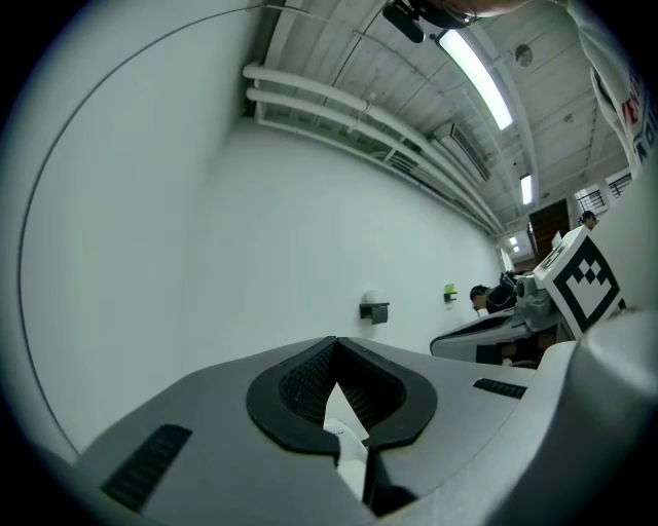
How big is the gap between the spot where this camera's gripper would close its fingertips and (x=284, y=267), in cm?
78.7

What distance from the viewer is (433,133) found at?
51.27 inches

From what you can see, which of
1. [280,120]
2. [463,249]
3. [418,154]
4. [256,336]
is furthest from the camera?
[463,249]

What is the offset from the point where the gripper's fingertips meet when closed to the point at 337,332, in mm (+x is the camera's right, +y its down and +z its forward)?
(15, 377, 769)

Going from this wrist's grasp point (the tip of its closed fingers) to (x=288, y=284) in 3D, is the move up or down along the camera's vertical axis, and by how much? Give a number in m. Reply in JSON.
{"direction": "down", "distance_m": 0.078}

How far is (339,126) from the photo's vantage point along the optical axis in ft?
4.495

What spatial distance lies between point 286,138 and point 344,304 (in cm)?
140.7

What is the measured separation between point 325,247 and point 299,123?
4.382 ft

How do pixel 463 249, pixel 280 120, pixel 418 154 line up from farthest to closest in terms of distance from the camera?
1. pixel 463 249
2. pixel 418 154
3. pixel 280 120

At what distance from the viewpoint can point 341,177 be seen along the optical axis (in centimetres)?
122.7

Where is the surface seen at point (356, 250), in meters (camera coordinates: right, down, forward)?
(0.158, -0.071, 1.090)

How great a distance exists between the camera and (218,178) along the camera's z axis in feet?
2.583

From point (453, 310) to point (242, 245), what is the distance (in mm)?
2125

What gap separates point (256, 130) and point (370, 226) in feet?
4.102

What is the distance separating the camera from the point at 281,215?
91.4 centimetres

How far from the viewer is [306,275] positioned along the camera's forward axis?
0.890 m

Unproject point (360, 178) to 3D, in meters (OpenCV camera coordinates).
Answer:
(0.243, -0.753, 1.327)

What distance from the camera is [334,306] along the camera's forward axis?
0.914m

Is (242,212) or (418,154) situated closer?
(242,212)

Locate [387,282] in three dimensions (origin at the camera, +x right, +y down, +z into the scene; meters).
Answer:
(0.401, 0.165, 1.137)

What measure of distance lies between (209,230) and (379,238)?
1.165 m

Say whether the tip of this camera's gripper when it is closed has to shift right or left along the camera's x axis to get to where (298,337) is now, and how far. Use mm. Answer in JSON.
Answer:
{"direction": "left", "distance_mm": 197}

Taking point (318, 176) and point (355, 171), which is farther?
point (355, 171)

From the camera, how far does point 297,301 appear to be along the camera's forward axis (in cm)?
82.7

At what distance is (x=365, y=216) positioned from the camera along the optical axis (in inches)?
47.99

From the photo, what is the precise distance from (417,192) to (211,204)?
2.125 meters
